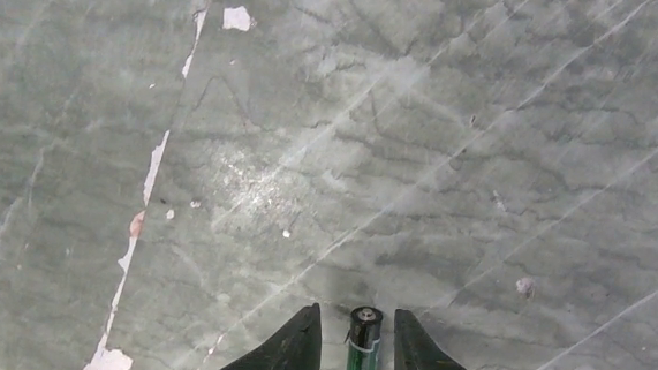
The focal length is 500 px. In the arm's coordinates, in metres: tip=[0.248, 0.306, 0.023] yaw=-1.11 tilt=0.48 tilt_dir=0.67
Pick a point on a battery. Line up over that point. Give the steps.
Battery: at (367, 316)
Spot straight below the gripper: (360, 299)
Gap right in the picture: about 0.002 m
Gap up in the picture: about -0.004 m
Picture right, in the arm's axes = (cos(yaw), sin(yaw)) = (cos(-1.11), sin(-1.11)) = (0.445, -0.896)
Picture up, in the arm's axes = (-sin(yaw), cos(yaw)) = (0.896, 0.445)
Move = gap right * picture right + gap up * picture up = 0.002 * (0.445, -0.896) + (-0.004) * (0.896, 0.445) = (-0.003, -0.004) m
New position = tip + move = (0.248, 0.306) + (-0.003, -0.004) = (0.245, 0.302) m
Length of the move = sqrt((-0.003)^2 + (-0.004)^2) = 0.005 m
Lined up before moving (within 0.02 m)? 0.005 < 0.02, so yes
